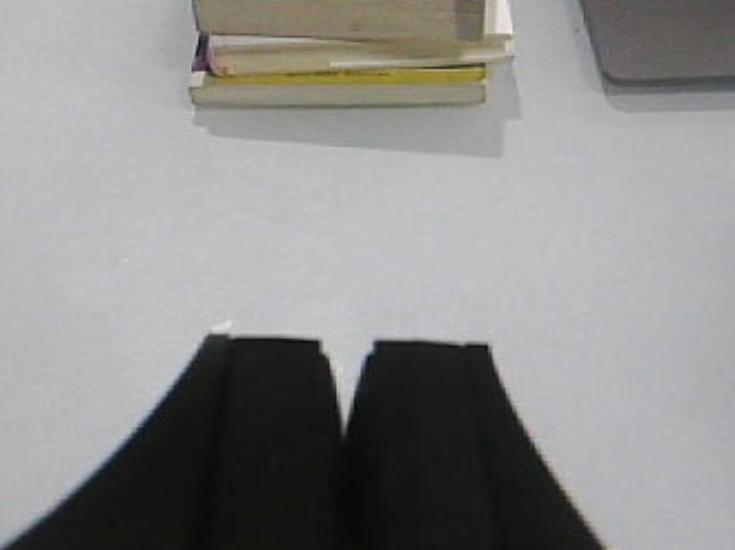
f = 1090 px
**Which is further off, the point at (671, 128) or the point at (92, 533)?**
The point at (671, 128) sits farther back.

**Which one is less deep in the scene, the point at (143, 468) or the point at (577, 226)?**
It's the point at (143, 468).

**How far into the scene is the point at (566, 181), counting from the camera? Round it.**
0.52 metres, roughly.

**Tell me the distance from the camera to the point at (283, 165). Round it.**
It's roughly 0.54 metres from the lens.

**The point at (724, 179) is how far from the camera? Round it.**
0.52 metres, roughly.

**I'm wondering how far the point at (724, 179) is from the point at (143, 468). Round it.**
Looks like 0.47 metres.

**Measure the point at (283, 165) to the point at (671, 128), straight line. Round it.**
It's about 0.19 metres.

